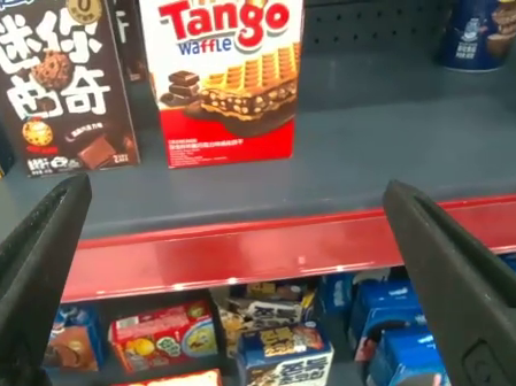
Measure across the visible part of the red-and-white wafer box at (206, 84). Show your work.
Actual span ≈ 10.0 cm
Edges: (151, 84), (298, 84)
Apparent span = 298 − 151 = 147 px
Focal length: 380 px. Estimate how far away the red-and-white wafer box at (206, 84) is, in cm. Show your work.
Depth = focal length × actual span / apparent span = 380 × 10.0 / 147 = 25.9 cm
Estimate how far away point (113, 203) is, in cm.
26.4
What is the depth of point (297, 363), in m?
0.45
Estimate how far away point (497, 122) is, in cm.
32.1
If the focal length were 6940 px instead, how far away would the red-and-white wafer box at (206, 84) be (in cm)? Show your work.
Depth = focal length × actual span / apparent span = 6940 × 10.0 / 147 = 472.1 cm
